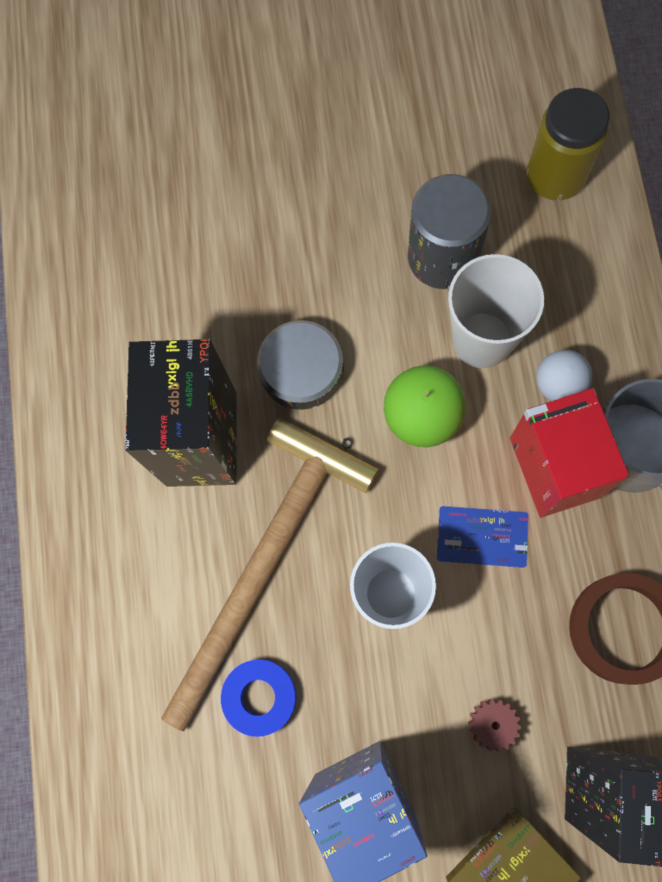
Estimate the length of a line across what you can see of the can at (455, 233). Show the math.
Physical size ≈ 7.0 cm
Edges: (411, 222), (483, 240)
Size in pixels = √((483 − 411)² + (240 − 222)²) = 74 px
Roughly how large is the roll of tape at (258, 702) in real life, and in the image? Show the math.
Physical size ≈ 6.8 cm
Edges: (258, 660), (258, 736)
Size in pixels = 736 − 660 = 76 px
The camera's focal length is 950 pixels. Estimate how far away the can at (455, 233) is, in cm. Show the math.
Distance = focal length × physical size / size in pixels = 950 × 7.0 / 74 = 89.9 cm
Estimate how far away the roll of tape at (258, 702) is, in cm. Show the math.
Distance = focal length × physical size / size in pixels = 950 × 6.8 / 76 = 85.0 cm
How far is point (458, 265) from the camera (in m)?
0.93
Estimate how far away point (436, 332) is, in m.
0.97
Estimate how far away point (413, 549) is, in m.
0.82
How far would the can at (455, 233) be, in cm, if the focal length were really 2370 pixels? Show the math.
Distance = focal length × physical size / size in pixels = 2370 × 7.0 / 74 = 224.2 cm
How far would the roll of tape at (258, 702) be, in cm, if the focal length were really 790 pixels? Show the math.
Distance = focal length × physical size / size in pixels = 790 × 6.8 / 76 = 70.7 cm
